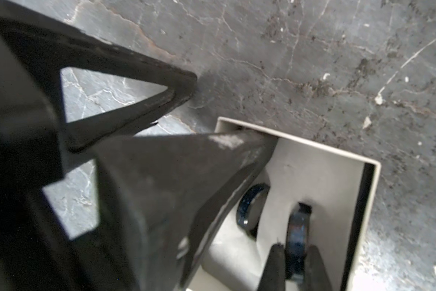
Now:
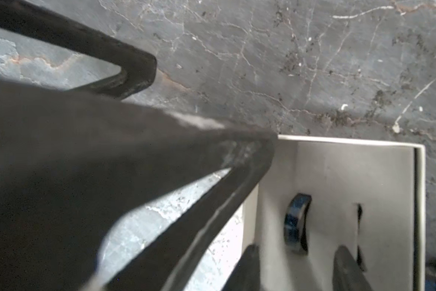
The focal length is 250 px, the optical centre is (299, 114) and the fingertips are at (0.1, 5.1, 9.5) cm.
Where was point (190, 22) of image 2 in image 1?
out of view
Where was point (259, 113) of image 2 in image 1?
[242, 82]
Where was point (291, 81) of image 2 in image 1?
[273, 48]
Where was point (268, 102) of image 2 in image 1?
[250, 70]
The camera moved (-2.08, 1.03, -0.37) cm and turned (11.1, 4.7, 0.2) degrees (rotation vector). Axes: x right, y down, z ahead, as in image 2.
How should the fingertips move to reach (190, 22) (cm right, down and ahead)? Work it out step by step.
Match in image 1: out of view, so can't triangulate
Depth ≈ 15.4 cm
Right of the camera ≈ -6.7 cm
Down from the camera ≈ -5.3 cm
From the fingertips = (right, down, depth) − fingertips = (-6.7, -5.3, 15.4) − (0.1, 5.1, 9.5) = (-6.8, -10.4, 5.9) cm
Between the fingers? no
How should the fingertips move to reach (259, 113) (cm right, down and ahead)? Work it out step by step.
Match in image 1: (242, 82)
Lens distortion: small
Without the rotation = (242, 82) rotated by (-11.1, -4.7, -0.2) degrees = (220, 131)
Disparity in x = 220 − 259 = -39 px
Pixels from centre = 220 − 299 = -79 px
Depth = (focal length × move right − pixels from centre × move ahead) / disparity = (250 × (-2.08) − (-79) × (-0.37)) / (-39) = (-520 − 29.23) / (-39) = -549.23 / (-39) = 14.1 cm
Right of the camera = (x − centre x) × depth / focal length = (259 − 299) × 14.1 / 250 = -2.3 cm
Down from the camera = (y − centre y) × depth / focal length = (113 − 114) × 14.1 / 250 = -0.1 cm
From the fingertips = (right, down, depth) − fingertips = (-2.3, -0.1, 14.1) − (0.1, 5.1, 9.5) = (-2.4, -5.2, 4.6) cm
Between the fingers? no
